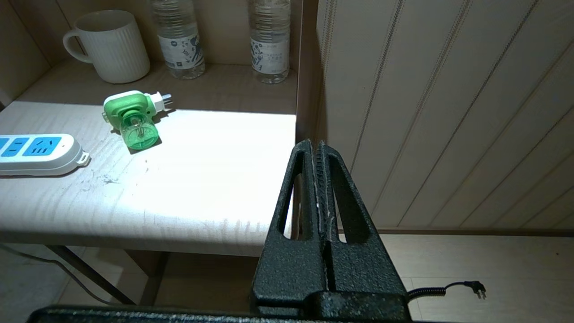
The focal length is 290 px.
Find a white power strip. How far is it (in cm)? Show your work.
Position in the image: (46, 154)
Edge pixels: (45, 134), (45, 175)
Apparent size = 175 - 134 = 41 px
True size ≈ 5.5 cm
Depth = focal length * true size / apparent size = 290 * 5.5 / 41 = 38.9 cm
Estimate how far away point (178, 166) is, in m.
0.384
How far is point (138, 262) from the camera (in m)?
0.955
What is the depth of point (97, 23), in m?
0.498
